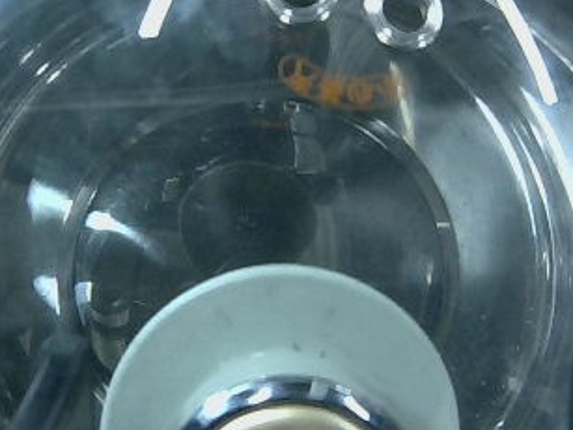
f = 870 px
Of the spot at pixel x=56, y=402 and the spot at pixel x=275, y=326, the camera is closer to the spot at pixel x=56, y=402.
Along the camera's viewing axis, the spot at pixel x=428, y=423 is 6.1 inches out.
The distance between the camera and the spot at pixel x=415, y=371 comes out to 6.2 inches.
The depth of the spot at pixel x=234, y=10 exceeds that of the spot at pixel x=292, y=343 by 1.9 inches.
